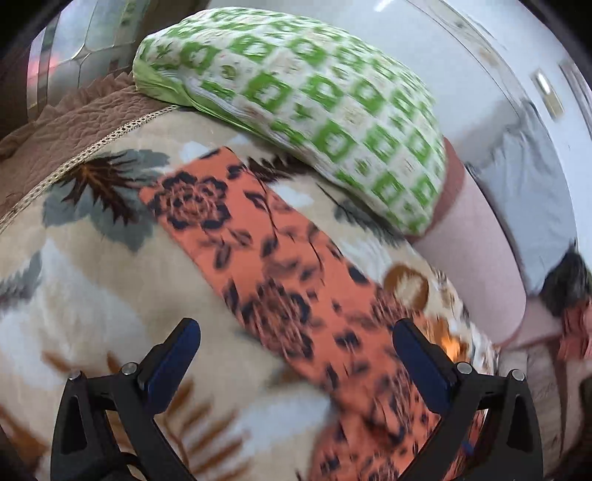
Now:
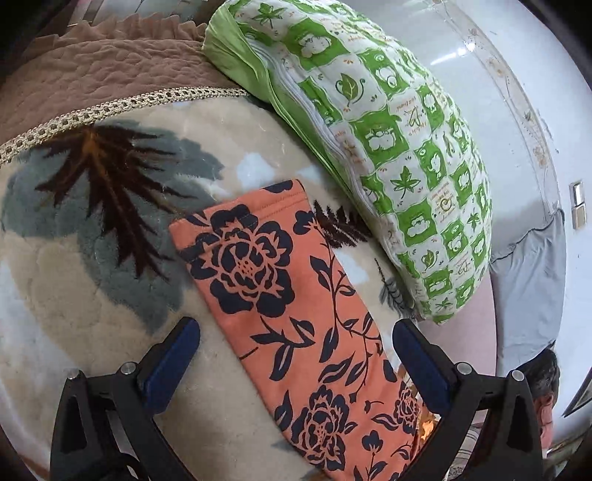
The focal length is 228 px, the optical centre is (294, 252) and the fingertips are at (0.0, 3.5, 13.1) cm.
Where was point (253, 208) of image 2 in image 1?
[191, 172]
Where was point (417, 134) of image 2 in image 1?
[298, 76]
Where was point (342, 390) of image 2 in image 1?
[296, 285]
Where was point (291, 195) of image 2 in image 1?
[220, 157]
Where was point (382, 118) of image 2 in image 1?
[261, 80]
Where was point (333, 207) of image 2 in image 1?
[267, 157]
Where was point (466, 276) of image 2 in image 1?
[415, 175]
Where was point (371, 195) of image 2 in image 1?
[282, 135]
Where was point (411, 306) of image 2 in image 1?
[385, 225]
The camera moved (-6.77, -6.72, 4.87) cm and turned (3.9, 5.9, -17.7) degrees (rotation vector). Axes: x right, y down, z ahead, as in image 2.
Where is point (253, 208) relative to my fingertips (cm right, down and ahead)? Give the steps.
Match in image 1: (191, 172)
Lens distortion: too large to triangulate
Estimated depth ≈ 14.5 cm
Right of the camera = (x − centre x) × depth ÷ focal length = (253 − 294) × 14.5 ÷ 228 = -2.6 cm
Down from the camera = (y − centre y) × depth ÷ focal length = (208 − 252) × 14.5 ÷ 228 = -2.8 cm
From the fingertips = (right, down, depth) − fingertips = (-2.6, -2.8, 14.5) − (0.0, 3.5, 13.1) = (-2.6, -6.3, 1.4) cm
Between the fingers? no
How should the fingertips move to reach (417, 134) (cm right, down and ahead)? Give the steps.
Match in image 1: (298, 76)
Lens distortion: too large to triangulate
Estimated depth ≈ 15.6 cm
Right of the camera ≈ 10.6 cm
Down from the camera ≈ -10.2 cm
From the fingertips = (right, down, depth) − fingertips = (10.6, -10.2, 15.6) − (0.0, 3.5, 13.1) = (10.6, -13.7, 2.5) cm
Between the fingers? no
